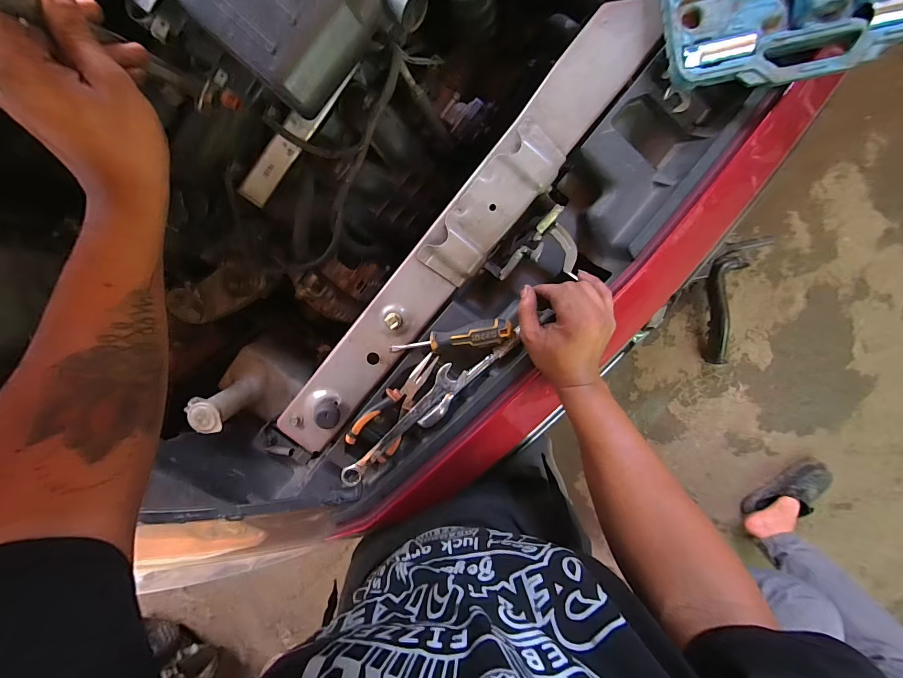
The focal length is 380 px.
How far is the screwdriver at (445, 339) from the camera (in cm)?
45.7
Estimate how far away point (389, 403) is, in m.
0.468
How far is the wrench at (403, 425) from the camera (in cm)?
47.5
